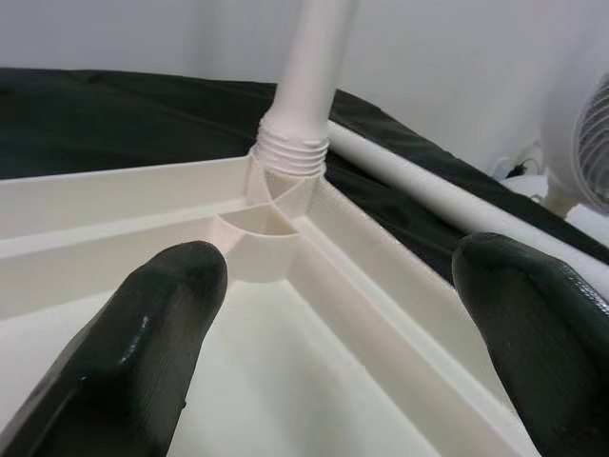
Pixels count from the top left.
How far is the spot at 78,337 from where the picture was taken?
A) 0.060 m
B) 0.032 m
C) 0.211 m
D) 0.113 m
A) 0.060 m
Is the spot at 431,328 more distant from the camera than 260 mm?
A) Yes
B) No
B) No
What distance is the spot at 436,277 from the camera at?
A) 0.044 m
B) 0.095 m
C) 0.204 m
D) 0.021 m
C) 0.204 m
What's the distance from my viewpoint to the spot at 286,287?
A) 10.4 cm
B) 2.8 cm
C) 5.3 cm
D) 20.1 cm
D) 20.1 cm
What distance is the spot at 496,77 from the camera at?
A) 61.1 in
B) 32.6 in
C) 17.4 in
B) 32.6 in
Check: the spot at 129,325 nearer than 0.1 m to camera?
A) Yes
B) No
A) Yes
